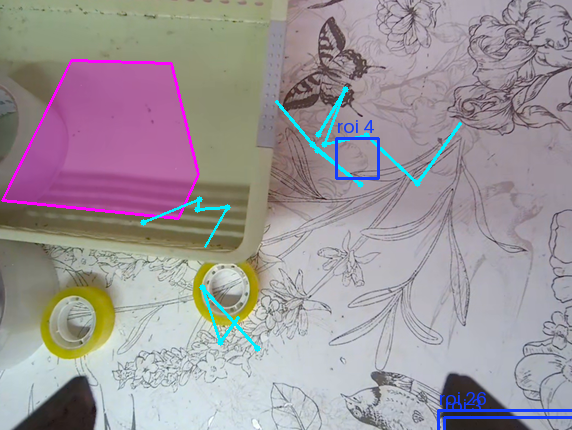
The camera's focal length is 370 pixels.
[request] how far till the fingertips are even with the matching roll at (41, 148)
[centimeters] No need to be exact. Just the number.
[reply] 20
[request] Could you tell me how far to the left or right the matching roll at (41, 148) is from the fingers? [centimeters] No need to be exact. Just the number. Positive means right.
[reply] -17
